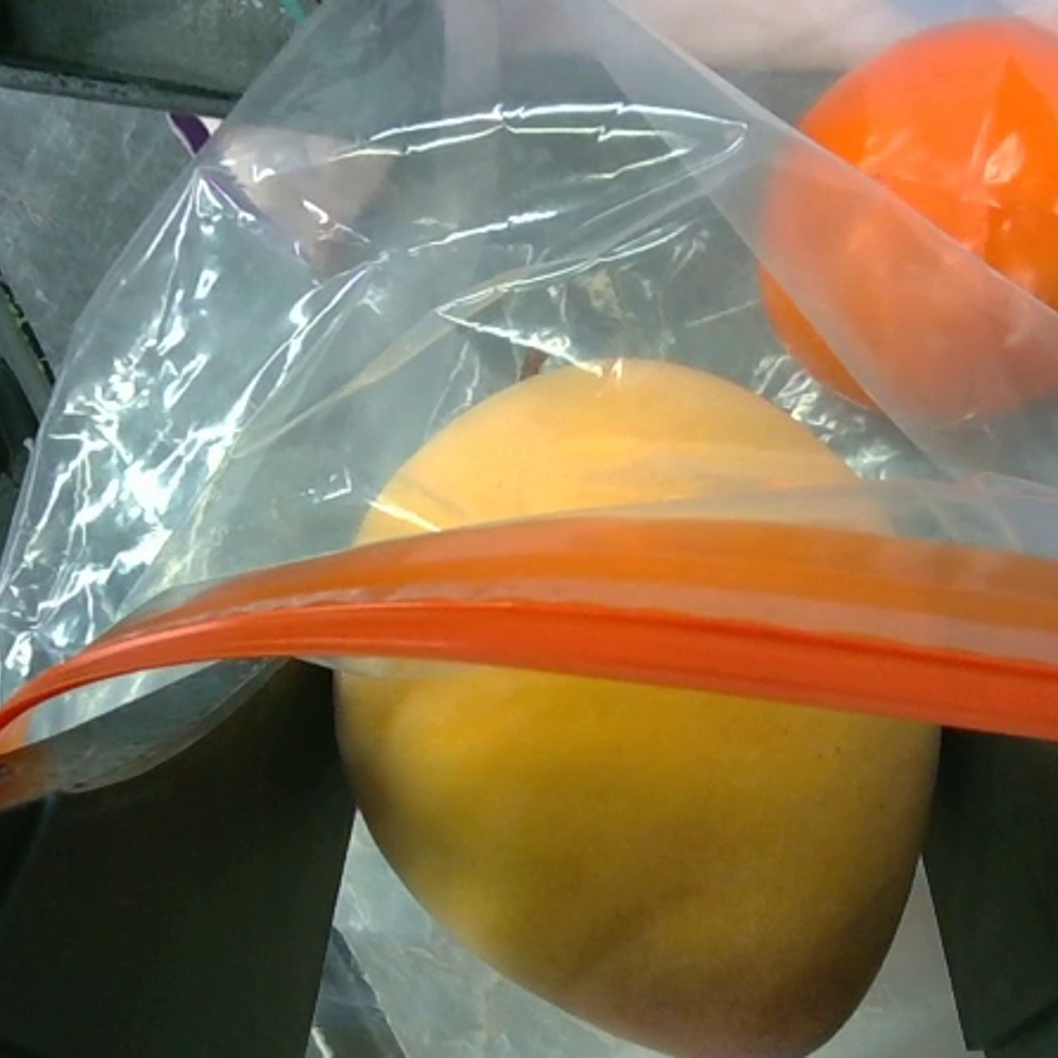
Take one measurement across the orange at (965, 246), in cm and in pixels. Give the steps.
Actual size ≈ 8.0 cm
Opposite edges: (906, 404), (1046, 31)
Size in pixels = √((1046 - 906)² + (404 - 31)²) = 398 px
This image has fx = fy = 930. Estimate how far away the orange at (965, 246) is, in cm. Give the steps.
Depth = focal length × actual size / size in pixels = 930 × 8.0 / 398 = 18.7 cm
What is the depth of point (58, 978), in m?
0.07
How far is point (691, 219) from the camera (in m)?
0.25
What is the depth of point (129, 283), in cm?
31.2
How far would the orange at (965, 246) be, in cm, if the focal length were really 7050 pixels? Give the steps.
Depth = focal length × actual size / size in pixels = 7050 × 8.0 / 398 = 141.7 cm
